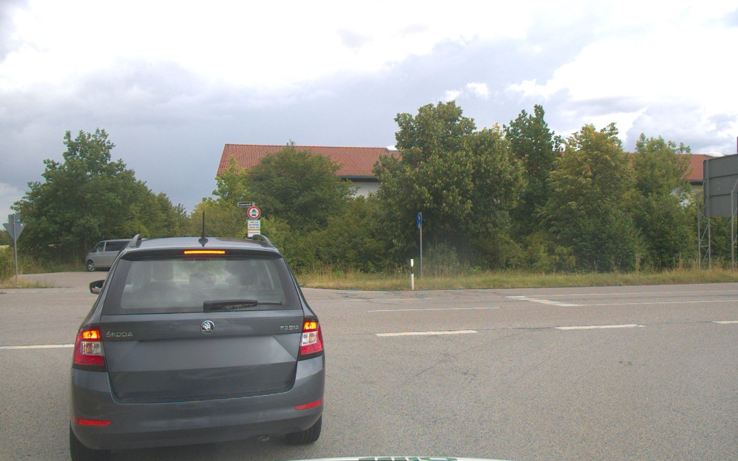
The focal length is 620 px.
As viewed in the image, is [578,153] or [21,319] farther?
[578,153]

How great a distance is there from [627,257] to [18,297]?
26189mm

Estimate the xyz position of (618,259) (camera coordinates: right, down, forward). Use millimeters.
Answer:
(11888, 1498, 30304)

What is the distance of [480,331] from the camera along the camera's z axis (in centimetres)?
980

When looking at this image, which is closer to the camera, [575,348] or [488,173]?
[575,348]

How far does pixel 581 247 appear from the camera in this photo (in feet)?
99.9

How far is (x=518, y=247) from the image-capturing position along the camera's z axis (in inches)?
1347

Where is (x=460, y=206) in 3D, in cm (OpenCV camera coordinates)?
(398, -90, 2886)

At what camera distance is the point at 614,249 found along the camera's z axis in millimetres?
30058

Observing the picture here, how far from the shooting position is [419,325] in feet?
35.1

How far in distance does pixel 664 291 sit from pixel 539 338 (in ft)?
36.8

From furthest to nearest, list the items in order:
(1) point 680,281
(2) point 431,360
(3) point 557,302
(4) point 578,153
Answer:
(4) point 578,153
(1) point 680,281
(3) point 557,302
(2) point 431,360

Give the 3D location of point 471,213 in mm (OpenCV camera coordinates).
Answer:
(4726, -644, 30363)

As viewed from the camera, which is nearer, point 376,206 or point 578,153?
point 578,153

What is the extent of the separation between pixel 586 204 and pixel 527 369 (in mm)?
26140

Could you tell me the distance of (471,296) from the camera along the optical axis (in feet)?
57.9

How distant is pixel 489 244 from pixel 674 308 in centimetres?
2071

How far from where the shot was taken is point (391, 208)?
103 ft

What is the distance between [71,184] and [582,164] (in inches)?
1246

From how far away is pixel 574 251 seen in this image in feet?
101

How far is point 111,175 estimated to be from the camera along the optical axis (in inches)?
1698

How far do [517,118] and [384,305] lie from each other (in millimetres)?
27728

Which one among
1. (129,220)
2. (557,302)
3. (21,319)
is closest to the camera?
(21,319)
